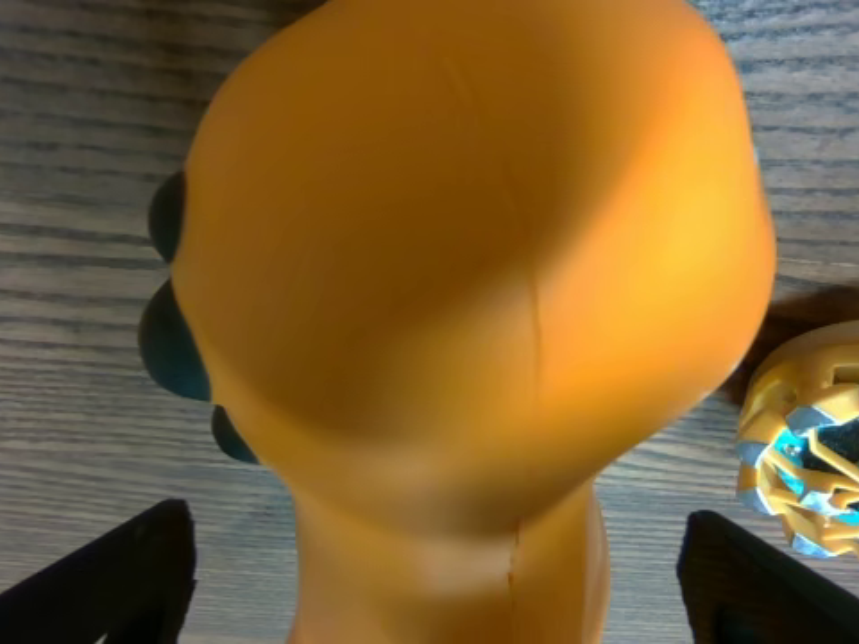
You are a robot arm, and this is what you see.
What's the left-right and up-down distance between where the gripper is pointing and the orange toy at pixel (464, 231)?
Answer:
right: 0.1 in, up: 2.3 in
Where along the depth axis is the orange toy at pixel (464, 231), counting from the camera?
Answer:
2.0 in
